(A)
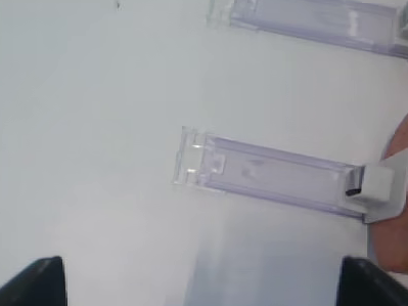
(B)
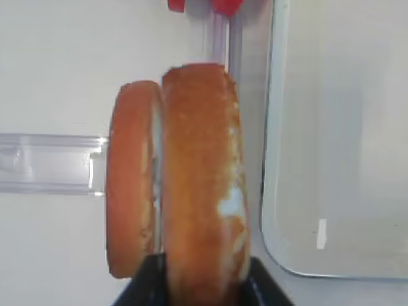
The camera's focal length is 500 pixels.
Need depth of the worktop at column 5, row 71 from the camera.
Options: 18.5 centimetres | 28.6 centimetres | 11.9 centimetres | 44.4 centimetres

28.6 centimetres

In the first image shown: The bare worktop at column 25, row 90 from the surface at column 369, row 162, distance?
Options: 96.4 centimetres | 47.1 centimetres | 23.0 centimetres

23.0 centimetres

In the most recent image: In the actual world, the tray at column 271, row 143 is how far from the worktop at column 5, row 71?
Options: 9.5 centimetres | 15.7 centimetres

15.7 centimetres

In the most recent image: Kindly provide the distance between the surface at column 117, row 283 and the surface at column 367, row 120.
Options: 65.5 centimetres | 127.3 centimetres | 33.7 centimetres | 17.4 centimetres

17.4 centimetres

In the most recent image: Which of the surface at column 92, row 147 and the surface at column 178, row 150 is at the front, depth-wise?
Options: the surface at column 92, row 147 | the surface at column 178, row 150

the surface at column 178, row 150

